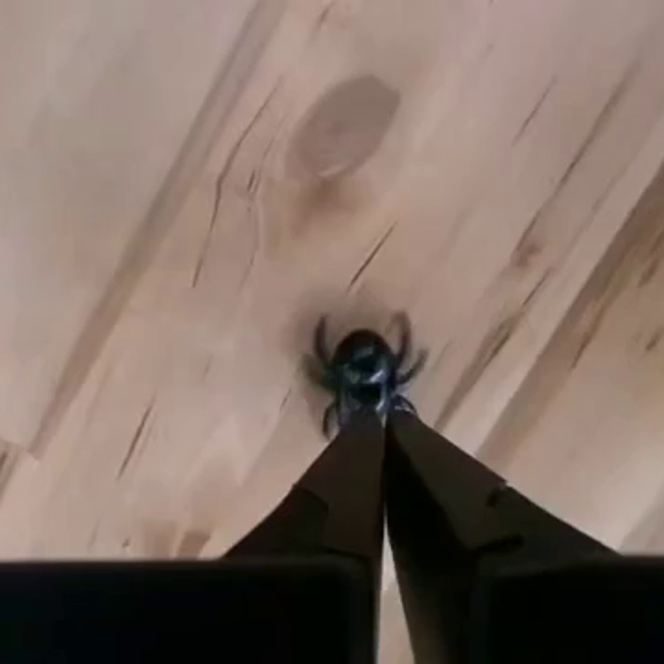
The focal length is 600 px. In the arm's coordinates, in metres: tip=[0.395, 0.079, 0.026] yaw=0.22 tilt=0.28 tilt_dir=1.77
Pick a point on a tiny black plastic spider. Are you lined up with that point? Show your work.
Tiny black plastic spider: pixel (360, 362)
Spot straight below the gripper: (378, 402)
Gap right in the picture ≈ -0.004 m
Gap up in the picture ≈ 0.009 m
Picture right, in the arm's axes = (cos(yaw), sin(yaw)) = (cos(0.22), sin(0.22)) = (0.976, 0.218)
Picture up, in the arm's axes = (-sin(yaw), cos(yaw)) = (-0.218, 0.976)
Move = gap right × picture right + gap up × picture up = -0.004 × (0.976, 0.218) + 0.009 × (-0.218, 0.976) = (-0.006, 0.008) m
New position = tip + move = (0.395, 0.079) + (-0.006, 0.008) = (0.389, 0.087) m
Length of the move = √((-0.006)² + 0.008²) = 0.010 m
Lined up (within 0.02 m)? 0.010 < 0.02, so yes
